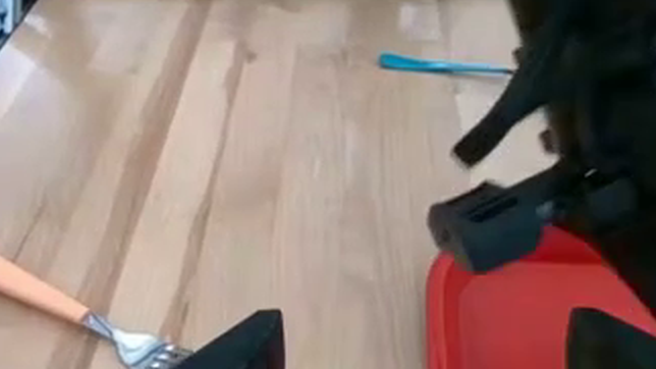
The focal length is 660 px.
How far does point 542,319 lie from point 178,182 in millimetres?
257

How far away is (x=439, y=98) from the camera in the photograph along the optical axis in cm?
53.1

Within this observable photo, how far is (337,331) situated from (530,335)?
0.109 m

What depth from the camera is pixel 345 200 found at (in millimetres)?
447

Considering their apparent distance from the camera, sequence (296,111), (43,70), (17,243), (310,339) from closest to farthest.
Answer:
(310,339) → (17,243) → (296,111) → (43,70)

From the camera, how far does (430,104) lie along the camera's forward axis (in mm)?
524

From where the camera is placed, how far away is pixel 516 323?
1.207 feet

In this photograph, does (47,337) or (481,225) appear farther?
(47,337)

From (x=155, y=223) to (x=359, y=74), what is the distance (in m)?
0.219

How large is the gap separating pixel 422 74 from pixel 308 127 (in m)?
0.117

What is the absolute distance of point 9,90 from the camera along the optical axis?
1.790 ft

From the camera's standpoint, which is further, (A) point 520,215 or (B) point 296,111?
(B) point 296,111

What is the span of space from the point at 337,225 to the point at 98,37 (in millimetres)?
317

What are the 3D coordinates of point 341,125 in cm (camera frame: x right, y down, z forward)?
(1.1, -4.5, 50.7)

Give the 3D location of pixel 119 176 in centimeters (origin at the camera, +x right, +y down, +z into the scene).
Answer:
(-14.5, -0.5, 46.7)

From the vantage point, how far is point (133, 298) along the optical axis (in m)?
0.389

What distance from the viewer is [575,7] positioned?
0.241 metres

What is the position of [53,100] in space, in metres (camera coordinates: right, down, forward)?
(-0.216, -0.065, 0.533)

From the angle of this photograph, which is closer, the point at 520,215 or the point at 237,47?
the point at 520,215

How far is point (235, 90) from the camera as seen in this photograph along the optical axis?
0.542 m

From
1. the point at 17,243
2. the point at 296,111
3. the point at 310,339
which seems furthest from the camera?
the point at 296,111

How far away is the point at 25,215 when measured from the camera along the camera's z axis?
44.1 cm

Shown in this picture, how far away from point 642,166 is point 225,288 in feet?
0.798
